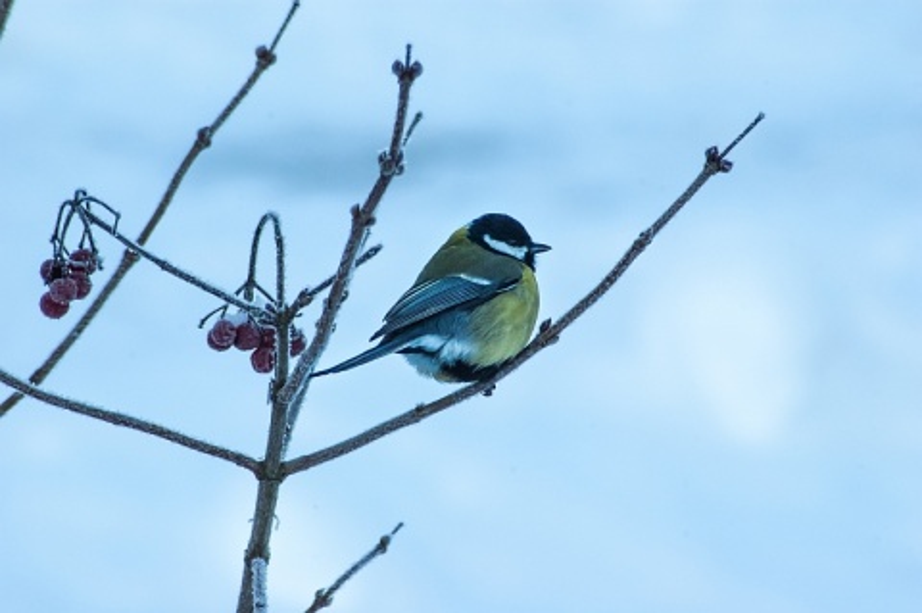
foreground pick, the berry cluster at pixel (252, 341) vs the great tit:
the berry cluster
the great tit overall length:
6 in
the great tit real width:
3 in
